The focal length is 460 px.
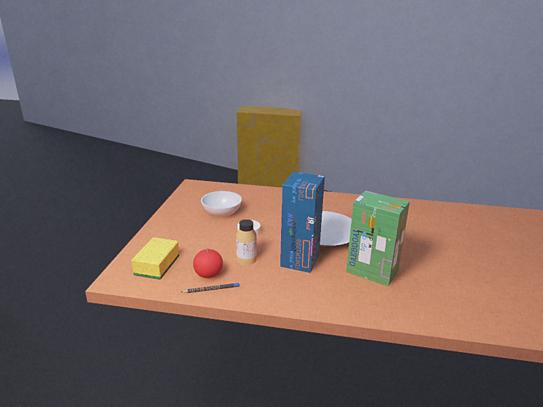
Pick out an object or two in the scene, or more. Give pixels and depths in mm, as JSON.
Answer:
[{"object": "bowl", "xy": [221, 202], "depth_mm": 1224}, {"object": "bottle", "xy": [246, 243], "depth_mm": 956}, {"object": "box", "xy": [377, 237], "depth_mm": 889}, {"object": "pen", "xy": [211, 287], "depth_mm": 896}]

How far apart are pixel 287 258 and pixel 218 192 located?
0.347 m

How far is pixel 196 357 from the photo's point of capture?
6.578ft

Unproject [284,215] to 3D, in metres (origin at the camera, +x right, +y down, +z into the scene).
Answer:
(0.025, 0.024, 0.919)

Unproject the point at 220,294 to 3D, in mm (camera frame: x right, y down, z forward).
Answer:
(-98, 176, 890)

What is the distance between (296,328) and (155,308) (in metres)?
0.274

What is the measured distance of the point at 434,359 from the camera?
2.011m

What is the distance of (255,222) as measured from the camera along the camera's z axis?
1.114 metres

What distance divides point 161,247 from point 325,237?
377mm

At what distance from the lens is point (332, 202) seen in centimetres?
126.1

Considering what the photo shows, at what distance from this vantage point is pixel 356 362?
199.0 centimetres

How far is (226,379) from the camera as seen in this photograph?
189.6cm

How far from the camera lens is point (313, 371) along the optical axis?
1.942 metres

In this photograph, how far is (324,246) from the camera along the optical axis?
41.43 inches

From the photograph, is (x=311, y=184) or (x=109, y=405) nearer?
(x=311, y=184)

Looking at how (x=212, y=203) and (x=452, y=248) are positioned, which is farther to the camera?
(x=212, y=203)

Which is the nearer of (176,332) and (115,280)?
(115,280)

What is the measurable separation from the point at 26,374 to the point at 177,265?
1.369 meters
